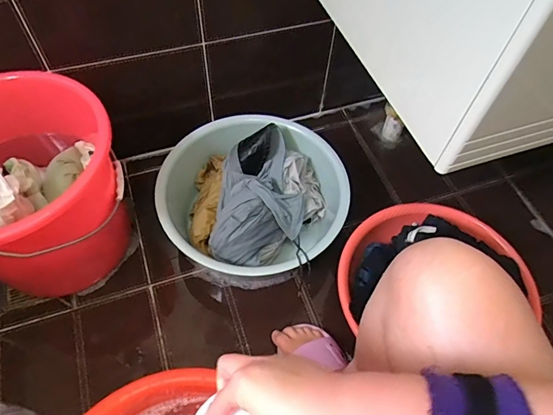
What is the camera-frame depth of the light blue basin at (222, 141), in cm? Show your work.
Edges: (154, 195), (350, 195)
Physical span across the view ~ 41.5 cm
Span in pixels = 350 - 154 = 196 px
Focal length ~ 420 px
Distance from the camera = focal length * physical span / span in pixels = 420 * 41.5 / 196 = 88.9 cm
